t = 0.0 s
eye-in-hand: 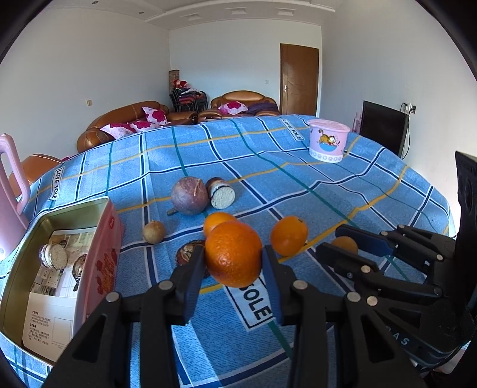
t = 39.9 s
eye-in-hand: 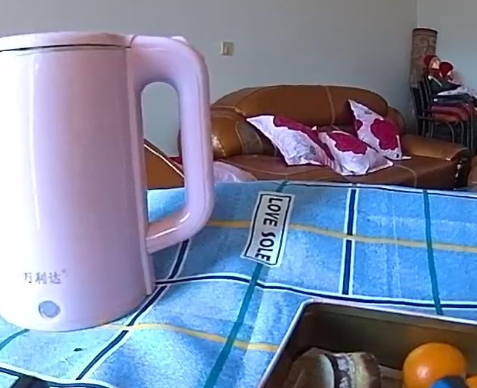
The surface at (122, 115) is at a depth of 318 mm.
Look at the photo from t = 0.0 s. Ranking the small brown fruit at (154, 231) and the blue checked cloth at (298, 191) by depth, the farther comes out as the blue checked cloth.
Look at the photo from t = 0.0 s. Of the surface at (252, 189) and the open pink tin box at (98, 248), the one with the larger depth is the surface at (252, 189).
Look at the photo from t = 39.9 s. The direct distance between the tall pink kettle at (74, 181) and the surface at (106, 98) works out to 62 mm.
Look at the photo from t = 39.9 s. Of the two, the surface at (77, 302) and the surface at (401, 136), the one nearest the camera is the surface at (77, 302).
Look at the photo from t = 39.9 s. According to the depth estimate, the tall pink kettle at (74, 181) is 302 mm from the camera.
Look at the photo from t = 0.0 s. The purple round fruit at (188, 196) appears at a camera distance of 200 mm.
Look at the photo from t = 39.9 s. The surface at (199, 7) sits 2582 mm from the camera.
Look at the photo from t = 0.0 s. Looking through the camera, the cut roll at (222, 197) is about 229 mm away.
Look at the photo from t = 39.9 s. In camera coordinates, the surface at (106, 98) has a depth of 305 mm.
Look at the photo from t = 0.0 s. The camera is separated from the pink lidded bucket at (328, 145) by 342 mm.
